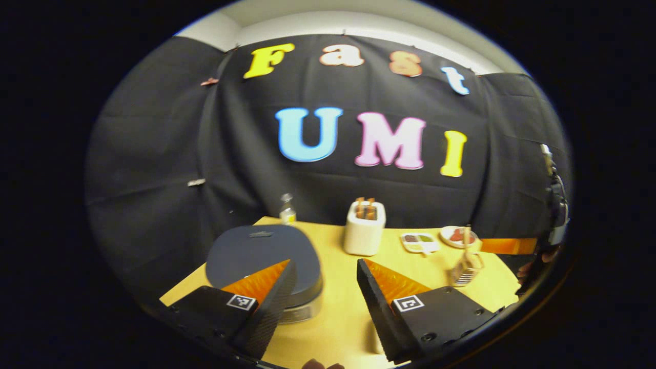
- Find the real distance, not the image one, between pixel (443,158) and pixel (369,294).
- approximately 903mm
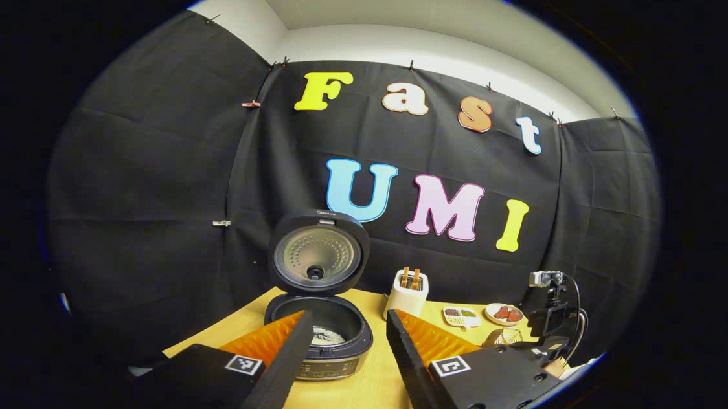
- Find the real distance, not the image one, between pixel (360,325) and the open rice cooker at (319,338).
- approximately 125mm
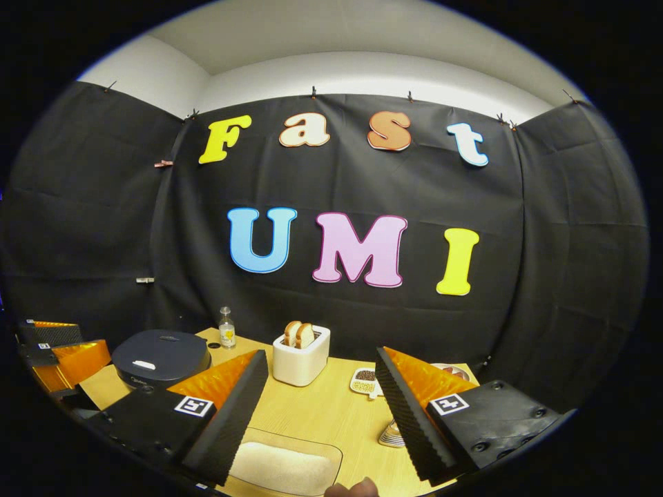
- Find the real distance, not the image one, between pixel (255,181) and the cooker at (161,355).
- approximately 827mm
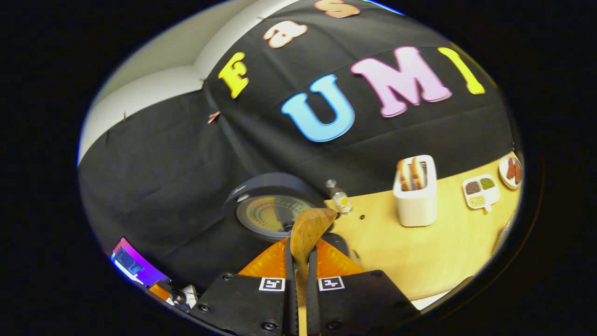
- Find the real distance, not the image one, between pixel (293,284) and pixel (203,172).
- approximately 925mm
